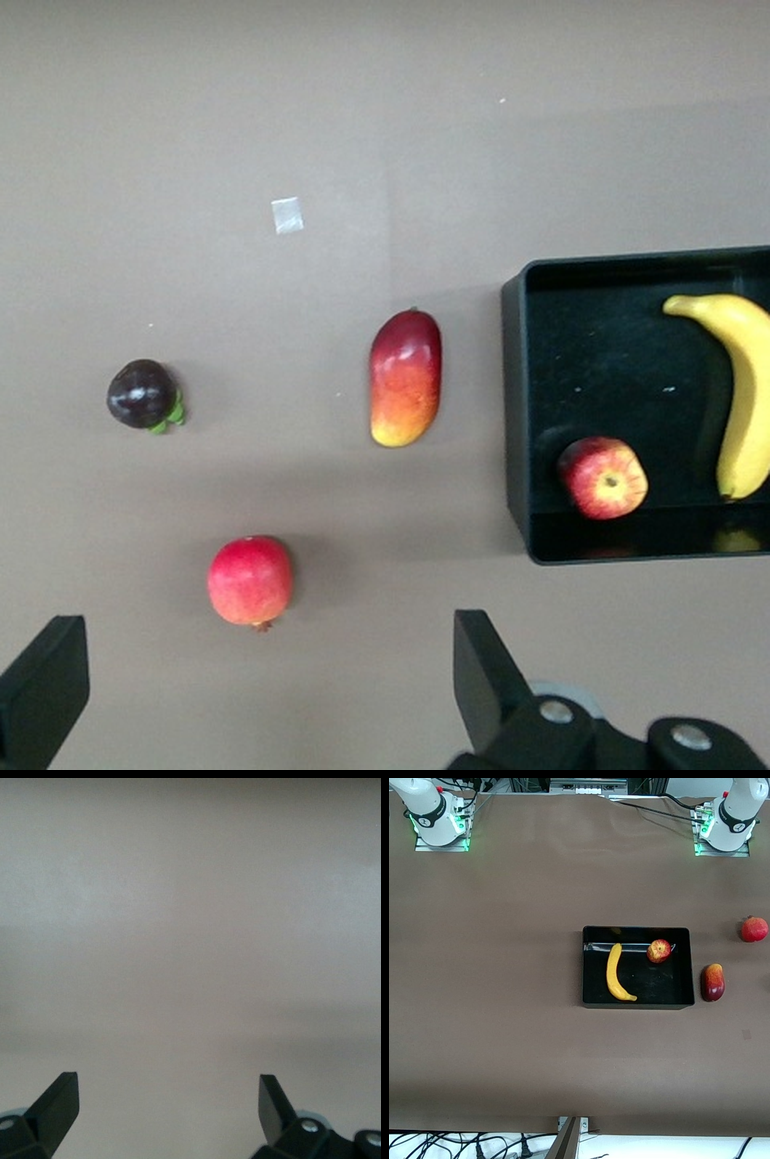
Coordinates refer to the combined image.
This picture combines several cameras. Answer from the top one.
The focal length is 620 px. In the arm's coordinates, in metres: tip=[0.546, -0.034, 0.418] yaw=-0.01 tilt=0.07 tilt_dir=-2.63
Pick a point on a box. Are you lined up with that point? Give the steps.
Box: pixel (515, 410)
Going straight down, the gripper lands at: (330, 401)
Gap right in the image: about 0.160 m
Gap up in the image: about -0.003 m
Image right, in the arm's axes = (cos(yaw), sin(yaw)) = (cos(-0.01), sin(-0.01)) = (1.000, -0.010)
Image up, in the arm's axes = (-sin(yaw), cos(yaw)) = (0.010, 1.000)
Move = gap right * image right + gap up * image up = 0.160 * (1.000, -0.010) + (-0.003) * (0.010, 1.000) = (0.160, -0.005) m
Goal = tip + move = (0.546, -0.034) + (0.160, -0.005) = (0.706, -0.039) m
Distance to move = sqrt(0.160^2 + (-0.005)^2) = 0.160 m
Lined up (within 0.02 m)? 0.160 >= 0.02, so no
